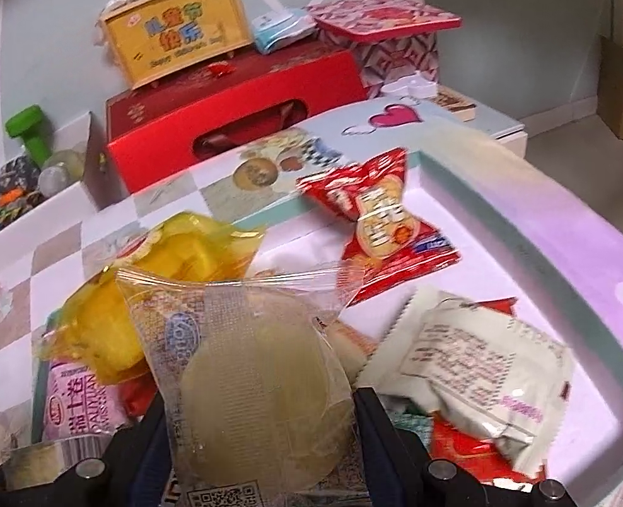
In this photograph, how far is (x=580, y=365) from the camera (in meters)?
0.16

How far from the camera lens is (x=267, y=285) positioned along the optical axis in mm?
123

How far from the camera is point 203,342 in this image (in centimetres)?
10.9

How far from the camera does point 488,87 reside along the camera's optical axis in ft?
3.08

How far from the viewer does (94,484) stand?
0.06 meters

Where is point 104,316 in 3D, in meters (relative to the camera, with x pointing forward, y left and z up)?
(0.139, 0.083, -0.024)

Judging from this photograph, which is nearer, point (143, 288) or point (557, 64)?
point (143, 288)

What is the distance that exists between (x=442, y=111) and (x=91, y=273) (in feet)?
1.21

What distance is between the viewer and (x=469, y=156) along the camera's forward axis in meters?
0.30

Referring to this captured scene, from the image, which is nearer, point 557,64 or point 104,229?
point 104,229

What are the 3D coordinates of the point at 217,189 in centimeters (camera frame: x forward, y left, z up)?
(33.2, 8.1, 5.7)

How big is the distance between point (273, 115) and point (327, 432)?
42.6 centimetres

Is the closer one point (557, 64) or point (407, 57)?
point (407, 57)

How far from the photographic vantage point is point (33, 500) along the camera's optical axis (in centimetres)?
5.5

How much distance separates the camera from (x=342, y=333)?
16.4 cm

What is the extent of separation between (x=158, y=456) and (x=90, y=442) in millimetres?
88

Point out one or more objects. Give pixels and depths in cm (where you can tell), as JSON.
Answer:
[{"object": "white packet", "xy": [470, 377], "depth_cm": 13.9}, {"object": "red packet", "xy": [381, 220], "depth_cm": 19.9}, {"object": "clear-wrapped round cake", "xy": [262, 403]}]

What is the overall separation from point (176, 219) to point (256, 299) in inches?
2.83
